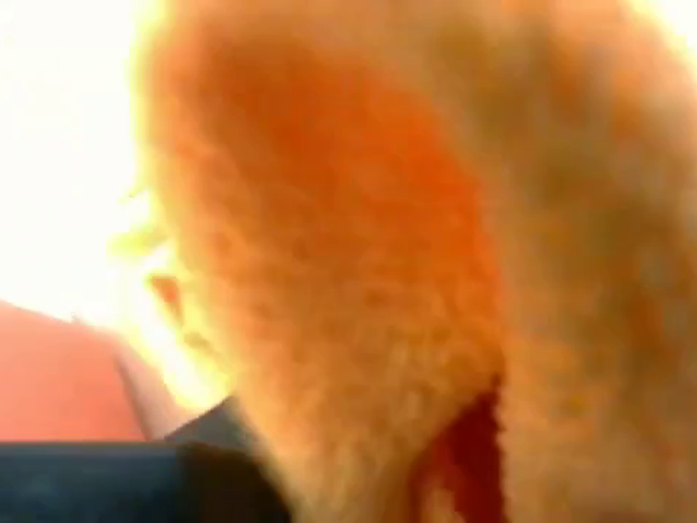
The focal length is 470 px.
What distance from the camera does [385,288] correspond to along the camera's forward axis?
0.061 metres

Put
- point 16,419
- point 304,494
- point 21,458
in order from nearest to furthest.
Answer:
point 21,458 < point 304,494 < point 16,419

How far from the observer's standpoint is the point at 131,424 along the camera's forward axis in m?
0.222

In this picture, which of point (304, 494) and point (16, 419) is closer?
point (304, 494)

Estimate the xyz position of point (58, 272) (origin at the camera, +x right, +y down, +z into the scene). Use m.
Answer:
(-0.163, 0.006, 0.269)

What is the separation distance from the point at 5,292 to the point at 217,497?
29.8 centimetres

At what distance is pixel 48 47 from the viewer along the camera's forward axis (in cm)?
31.1

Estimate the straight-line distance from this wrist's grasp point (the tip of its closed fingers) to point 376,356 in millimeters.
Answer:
49

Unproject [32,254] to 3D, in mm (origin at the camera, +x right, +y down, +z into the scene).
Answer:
(-182, -4, 276)

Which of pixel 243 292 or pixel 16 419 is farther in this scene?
pixel 16 419

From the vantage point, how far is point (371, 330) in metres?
0.061

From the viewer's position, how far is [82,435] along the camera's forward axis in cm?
18.4

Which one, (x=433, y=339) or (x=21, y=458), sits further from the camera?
(x=433, y=339)

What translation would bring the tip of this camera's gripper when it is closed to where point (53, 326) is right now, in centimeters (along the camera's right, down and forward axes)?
(-14.6, 1.0, 10.5)

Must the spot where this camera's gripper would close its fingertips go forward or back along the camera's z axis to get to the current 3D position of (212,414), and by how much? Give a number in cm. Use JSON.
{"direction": "back", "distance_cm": 4.4}

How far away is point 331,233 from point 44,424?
16.4cm

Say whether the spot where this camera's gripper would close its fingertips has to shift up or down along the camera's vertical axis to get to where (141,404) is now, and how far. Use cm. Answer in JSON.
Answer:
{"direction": "down", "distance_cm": 5.1}

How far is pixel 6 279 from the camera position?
0.906ft

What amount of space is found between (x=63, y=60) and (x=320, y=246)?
0.329 metres

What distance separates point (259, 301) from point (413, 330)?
0.020 m

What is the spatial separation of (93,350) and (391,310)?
0.713 feet

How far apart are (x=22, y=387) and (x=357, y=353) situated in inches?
6.44

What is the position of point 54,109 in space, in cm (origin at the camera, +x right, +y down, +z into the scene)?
(-18.3, -9.4, 29.8)

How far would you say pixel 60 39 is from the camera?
1.019ft

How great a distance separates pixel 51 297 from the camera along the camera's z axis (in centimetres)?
26.7

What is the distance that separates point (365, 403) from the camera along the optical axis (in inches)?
2.39

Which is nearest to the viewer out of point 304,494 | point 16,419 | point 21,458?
point 21,458
